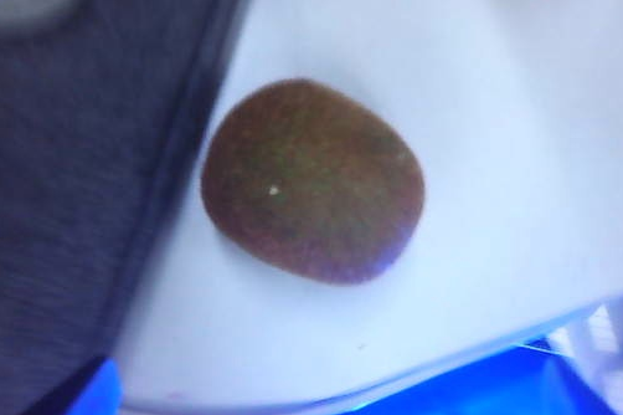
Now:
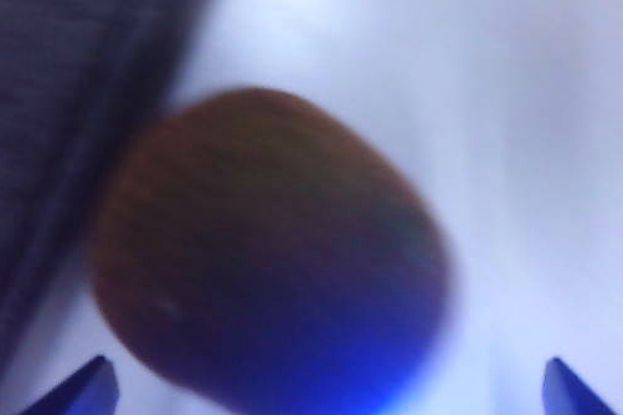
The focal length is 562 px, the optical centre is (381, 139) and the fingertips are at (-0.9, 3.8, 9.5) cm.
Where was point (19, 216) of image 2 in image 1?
[141, 185]
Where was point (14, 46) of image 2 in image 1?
[128, 77]
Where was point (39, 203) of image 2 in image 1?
[154, 174]
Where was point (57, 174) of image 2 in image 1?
[161, 156]
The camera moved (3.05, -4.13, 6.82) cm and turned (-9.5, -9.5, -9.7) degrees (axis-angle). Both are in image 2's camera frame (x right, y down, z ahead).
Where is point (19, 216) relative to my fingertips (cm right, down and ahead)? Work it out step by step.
Match in image 1: (141, 185)
Lens distortion: small
With the camera's turn undone = (141, 185) rotated by (9.5, 9.5, 9.7) degrees = (247, 60)
Parallax in x = 247 - 19 = 228 px
Pixels from centre = 247 - 381 = -134 px
Depth = (focal length * move right - pixels from centre * move ahead) / parallax = (562 * 3.05 - (-134) * 6.82) / 228 = (1714.1 - (-913.88)) / 228 = 2627.98 / 228 = 11.5 cm
Right of the camera = (x - centre x) * depth / focal length = (19 - 381) * 11.5 / 562 = -7.4 cm
Down from the camera = (y - centre y) * depth / focal length = (216 - 139) * 11.5 / 562 = 1.6 cm
From the fingertips = (right, down, depth) - fingertips = (-7.4, 1.6, 11.5) - (-0.9, 3.8, 9.5) = (-6.5, -2.2, 2.0) cm
Would closing now pinch that exact spot? no
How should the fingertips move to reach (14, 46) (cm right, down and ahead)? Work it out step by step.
Match in image 1: (128, 77)
Lens distortion: small
With the camera's turn undone = (128, 77) rotated by (9.5, 9.5, 9.7) degrees = (247, -47)
Parallax in x = 247 - 14 = 233 px
Pixels from centre = 247 - 381 = -134 px
Depth = (focal length * move right - pixels from centre * move ahead) / parallax = (562 * 3.05 - (-134) * 6.82) / 233 = (1714.1 - (-913.88)) / 233 = 2627.98 / 233 = 11.3 cm
Right of the camera = (x - centre x) * depth / focal length = (14 - 381) * 11.3 / 562 = -7.4 cm
Down from the camera = (y - centre y) * depth / focal length = (46 - 139) * 11.3 / 562 = -1.9 cm
From the fingertips = (right, down, depth) - fingertips = (-7.4, -1.9, 11.3) - (-0.9, 3.8, 9.5) = (-6.5, -5.7, 1.8) cm
Would closing now pinch that exact spot? no
